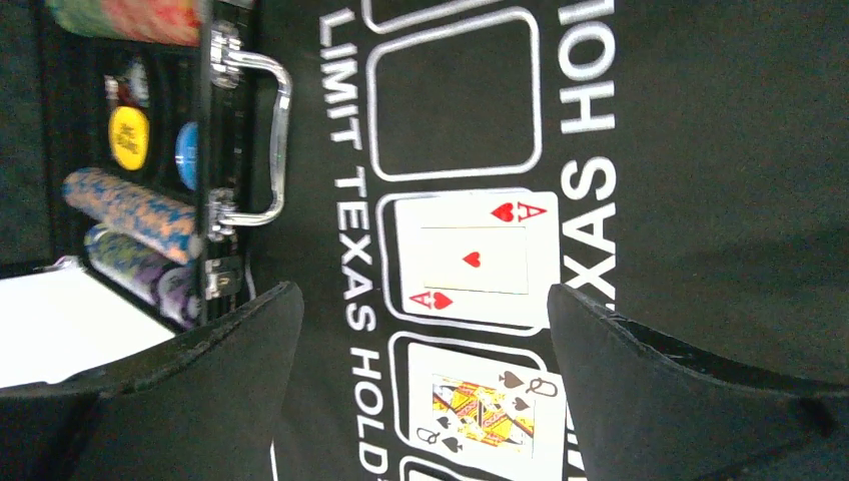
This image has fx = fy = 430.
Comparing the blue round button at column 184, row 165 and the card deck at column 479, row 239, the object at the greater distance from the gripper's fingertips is the blue round button.
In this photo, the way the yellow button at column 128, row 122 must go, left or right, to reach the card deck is right.
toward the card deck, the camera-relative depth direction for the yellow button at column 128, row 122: closer
